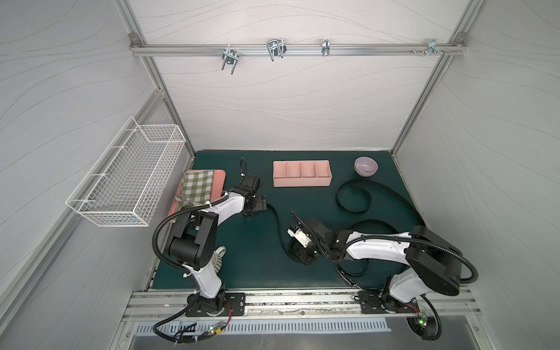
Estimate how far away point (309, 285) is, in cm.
79.7
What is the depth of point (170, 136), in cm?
72.4
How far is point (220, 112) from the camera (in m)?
1.036
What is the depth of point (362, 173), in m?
1.082
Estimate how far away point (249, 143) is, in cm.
121.1
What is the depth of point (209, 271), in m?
0.578
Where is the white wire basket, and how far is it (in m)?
(127, 183), 0.701 m
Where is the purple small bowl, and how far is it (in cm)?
(367, 166), 113.5 cm
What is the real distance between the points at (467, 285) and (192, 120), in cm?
138.4
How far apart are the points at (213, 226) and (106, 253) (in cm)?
44.2
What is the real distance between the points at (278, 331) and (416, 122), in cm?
110.7
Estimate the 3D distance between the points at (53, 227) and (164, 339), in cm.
46.3
